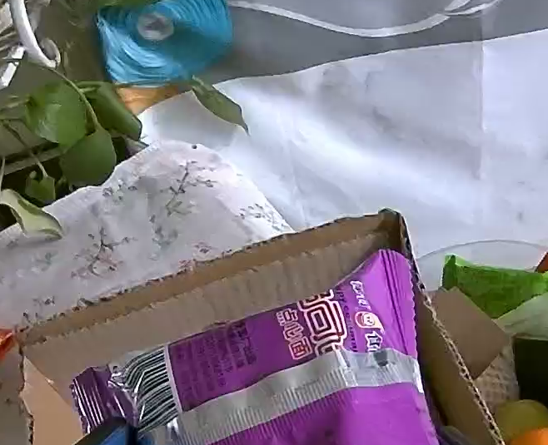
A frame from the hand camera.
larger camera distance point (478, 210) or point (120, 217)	Point (478, 210)
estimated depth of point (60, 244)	47.2 cm
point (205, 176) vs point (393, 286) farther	Point (205, 176)
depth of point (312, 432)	10.9 cm
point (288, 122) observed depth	53.0 cm
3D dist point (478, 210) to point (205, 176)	29.1 cm
